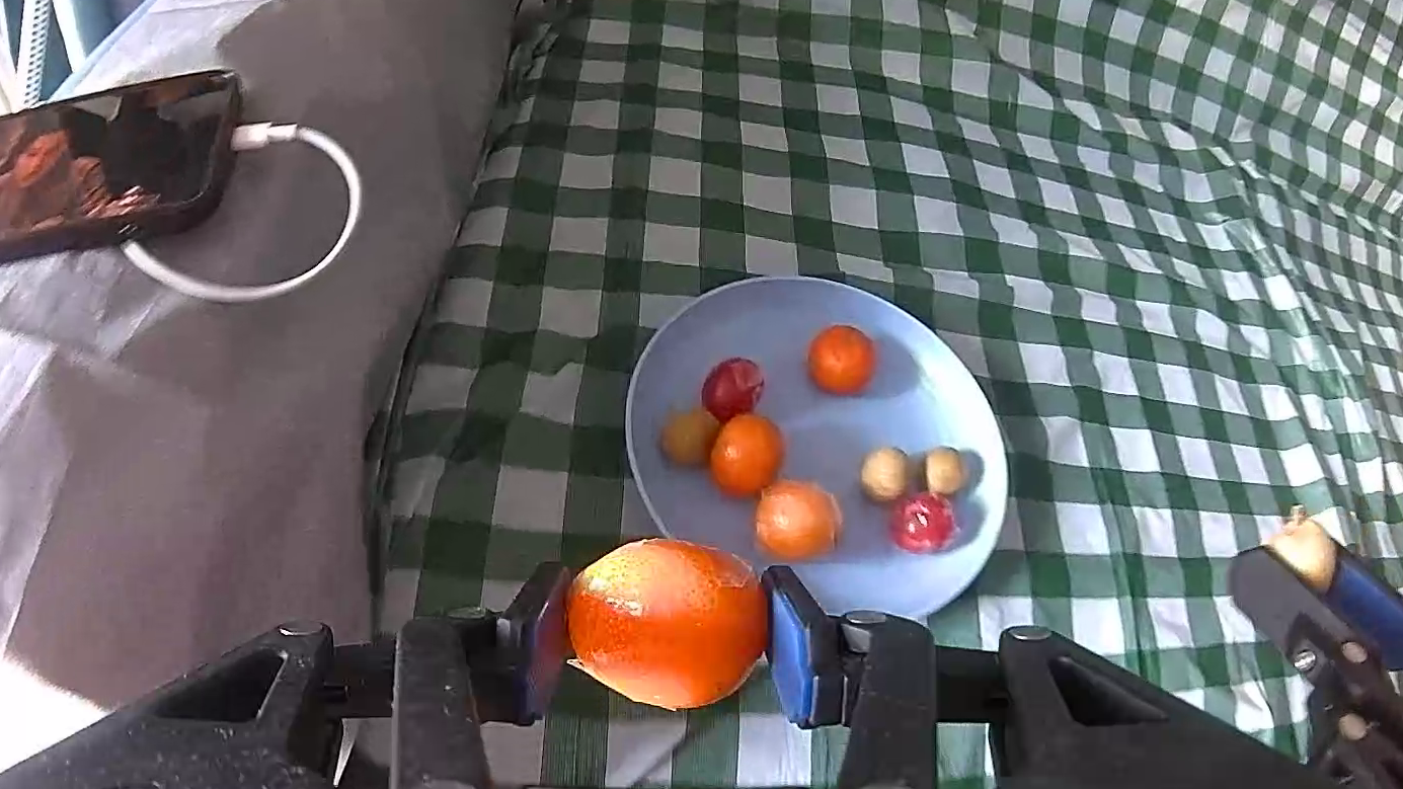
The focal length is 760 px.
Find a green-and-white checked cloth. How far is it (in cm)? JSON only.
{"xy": [1065, 41], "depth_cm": 57.4}
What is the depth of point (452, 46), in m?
0.357
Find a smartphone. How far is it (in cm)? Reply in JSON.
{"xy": [136, 160], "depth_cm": 20.6}
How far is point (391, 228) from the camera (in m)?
0.309
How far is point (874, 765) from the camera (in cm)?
6.6
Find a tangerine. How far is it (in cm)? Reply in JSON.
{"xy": [666, 621], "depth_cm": 12.1}
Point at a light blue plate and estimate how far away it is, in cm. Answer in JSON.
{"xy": [924, 402], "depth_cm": 39.9}
